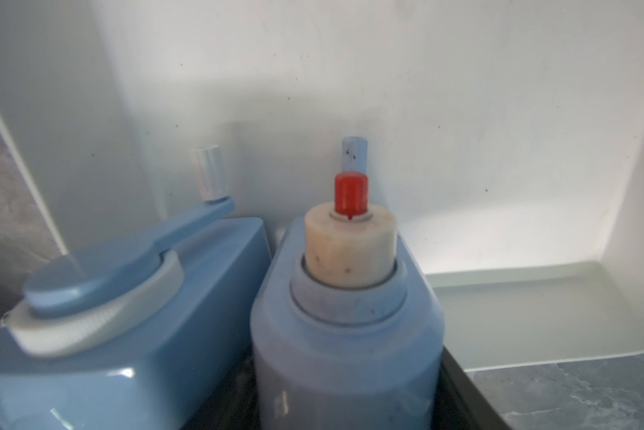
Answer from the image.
How do I reposition the tool tip sideways and up or down so it's aimed at the light blue pencil sharpener at (x=126, y=331) (cm)? Return JSON. Count right and down as positive.
=> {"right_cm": -5.3, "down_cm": -3.6}
